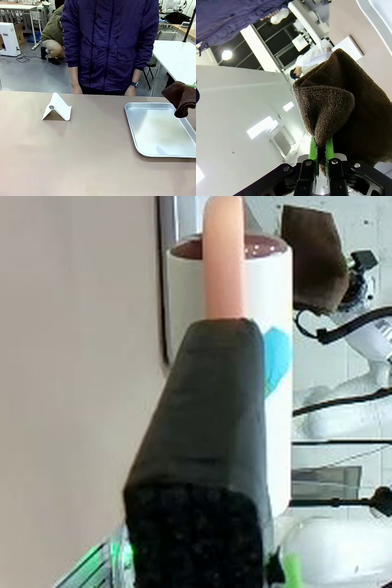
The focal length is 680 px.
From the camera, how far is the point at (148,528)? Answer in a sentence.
Looking through the camera, the point at (148,528) is about 9 centimeters away.
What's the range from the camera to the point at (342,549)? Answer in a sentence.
Measured from the camera, the point at (342,549) is 100 centimeters away.
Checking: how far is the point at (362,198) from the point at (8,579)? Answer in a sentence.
The vector from the point at (362,198) to the point at (8,579) has a length of 372 centimeters.
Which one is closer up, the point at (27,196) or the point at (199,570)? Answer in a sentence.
The nearer to the camera, of the point at (27,196) and the point at (199,570), is the point at (199,570).
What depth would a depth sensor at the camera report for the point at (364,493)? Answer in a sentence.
The range from the camera to the point at (364,493) is 296 centimeters.
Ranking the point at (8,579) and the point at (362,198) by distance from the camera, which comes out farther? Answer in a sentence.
Ranking the point at (8,579) and the point at (362,198) by depth, the farther comes out as the point at (362,198).
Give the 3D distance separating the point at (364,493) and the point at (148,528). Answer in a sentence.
Going straight from the point at (364,493) to the point at (148,528) covers 300 centimeters.
